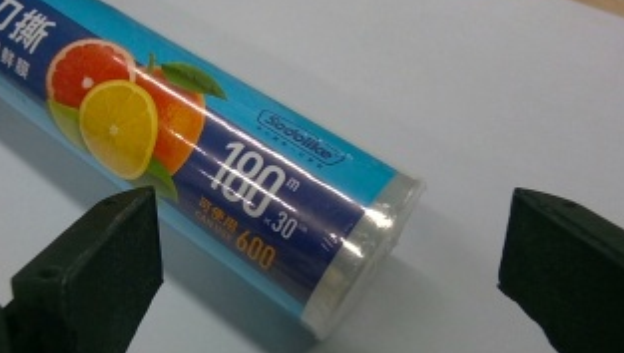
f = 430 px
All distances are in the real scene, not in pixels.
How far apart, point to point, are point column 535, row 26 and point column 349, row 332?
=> Around 0.26 metres, point to point.
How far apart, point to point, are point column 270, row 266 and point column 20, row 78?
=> Around 0.11 metres, point to point.
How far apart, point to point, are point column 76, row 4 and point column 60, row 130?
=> Around 0.05 metres, point to point.
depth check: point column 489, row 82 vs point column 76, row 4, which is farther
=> I'd go with point column 489, row 82.
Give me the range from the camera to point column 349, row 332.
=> Somewhere near 0.15 metres.
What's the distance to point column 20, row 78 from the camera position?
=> 0.15 metres or so.
